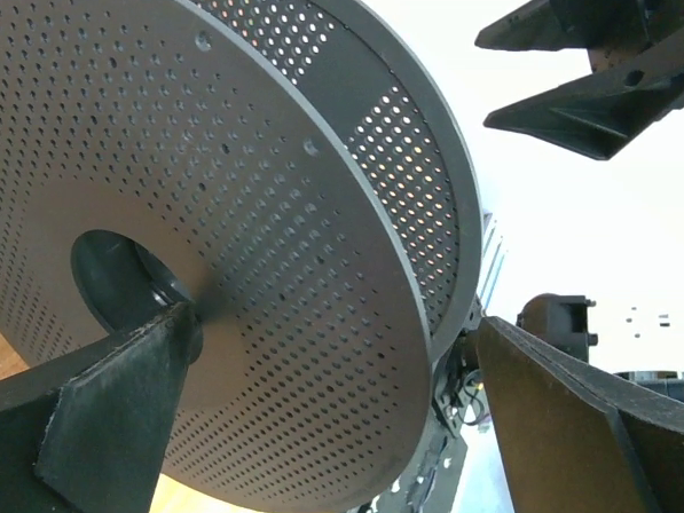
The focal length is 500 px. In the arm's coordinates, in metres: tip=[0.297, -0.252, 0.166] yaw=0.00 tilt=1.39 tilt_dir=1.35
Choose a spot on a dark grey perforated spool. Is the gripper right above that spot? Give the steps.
Dark grey perforated spool: at (301, 21)
Spot straight below the gripper: (86, 373)
Offset right in the picture ≈ -0.034 m, after correcting for the viewing angle (in raw pixels, the point is right of the landing spot)
Offset up in the picture ≈ 0.085 m
Picture right, in the arm's axes = (cos(yaw), sin(yaw)) = (cos(0.00), sin(0.00)) = (1.000, 0.000)
Picture up, in the arm's axes = (-sin(yaw), cos(yaw)) = (0.000, 1.000)
Move = offset right · picture right + offset up · picture up = -0.034 · (1.000, 0.000) + 0.085 · (0.000, 1.000) = (-0.034, 0.085) m
New position = tip + move = (0.297, -0.252) + (-0.034, 0.085) = (0.263, -0.167) m
Length of the move = √((-0.034)² + 0.085²) = 0.092 m
Lined up (within 0.02 m)? 0.092 ≥ 0.02, so no
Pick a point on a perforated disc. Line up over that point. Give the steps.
Perforated disc: at (103, 120)
Spot straight below the gripper: (86, 373)
Offset right in the picture ≈ -0.073 m, after correcting for the viewing angle (in raw pixels, the point is right of the landing spot)
Offset up in the picture ≈ 0.035 m
Picture right, in the arm's axes = (cos(yaw), sin(yaw)) = (cos(0.00), sin(0.00)) = (1.000, 0.000)
Picture up, in the arm's axes = (-sin(yaw), cos(yaw)) = (0.000, 1.000)
Move = offset right · picture right + offset up · picture up = -0.073 · (1.000, 0.000) + 0.035 · (0.000, 1.000) = (-0.073, 0.035) m
New position = tip + move = (0.297, -0.252) + (-0.073, 0.035) = (0.224, -0.217) m
Length of the move = √((-0.073)² + 0.035²) = 0.081 m
Lined up before moving (within 0.02 m)? 0.081 ≥ 0.02, so no
